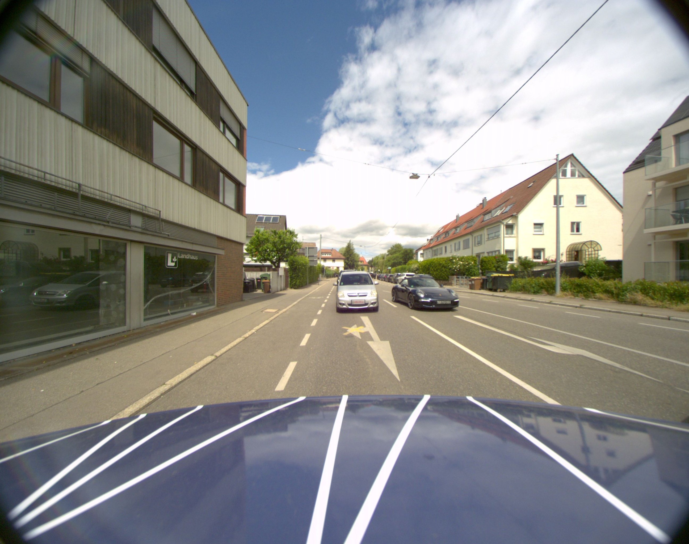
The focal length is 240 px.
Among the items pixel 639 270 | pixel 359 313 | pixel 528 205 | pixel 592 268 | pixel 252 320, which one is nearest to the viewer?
pixel 252 320

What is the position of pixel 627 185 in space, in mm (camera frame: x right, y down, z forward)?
(16669, -5258, 14316)

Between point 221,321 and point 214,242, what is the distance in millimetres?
3575

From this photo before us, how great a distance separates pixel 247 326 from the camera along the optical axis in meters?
7.62

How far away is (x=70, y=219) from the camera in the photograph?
4801mm

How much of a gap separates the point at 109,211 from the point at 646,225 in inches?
931

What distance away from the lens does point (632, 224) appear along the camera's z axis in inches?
555

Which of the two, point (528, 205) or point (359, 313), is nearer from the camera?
point (359, 313)

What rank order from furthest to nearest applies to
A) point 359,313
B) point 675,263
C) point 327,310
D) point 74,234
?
point 675,263
point 327,310
point 359,313
point 74,234

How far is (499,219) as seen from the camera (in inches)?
1071

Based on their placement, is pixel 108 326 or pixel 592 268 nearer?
pixel 108 326

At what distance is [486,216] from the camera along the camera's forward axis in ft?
113

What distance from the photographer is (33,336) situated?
563 cm

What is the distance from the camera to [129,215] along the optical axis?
6.05 metres

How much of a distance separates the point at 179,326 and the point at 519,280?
65.4ft

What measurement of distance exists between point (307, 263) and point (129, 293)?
63.7 feet

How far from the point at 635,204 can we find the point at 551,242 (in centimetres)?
1337

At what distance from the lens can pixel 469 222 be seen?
3965 cm

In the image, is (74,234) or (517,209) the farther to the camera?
(517,209)

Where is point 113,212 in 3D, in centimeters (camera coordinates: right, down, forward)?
(-547, -147, 569)

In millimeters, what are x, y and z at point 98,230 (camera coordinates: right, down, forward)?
(-5352, -964, 5242)

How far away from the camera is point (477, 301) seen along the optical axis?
45.2 feet

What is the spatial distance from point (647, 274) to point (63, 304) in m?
30.0
